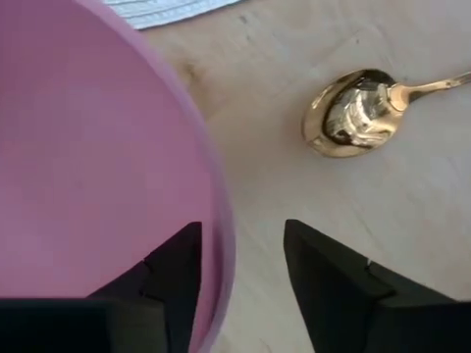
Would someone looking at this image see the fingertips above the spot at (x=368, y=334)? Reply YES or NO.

YES

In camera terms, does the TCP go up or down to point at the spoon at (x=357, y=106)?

Up

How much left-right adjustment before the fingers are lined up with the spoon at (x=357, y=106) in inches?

Right by 2.1 in

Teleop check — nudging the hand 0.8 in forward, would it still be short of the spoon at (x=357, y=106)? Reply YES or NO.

YES

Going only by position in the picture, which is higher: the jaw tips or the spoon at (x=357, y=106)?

The spoon at (x=357, y=106)

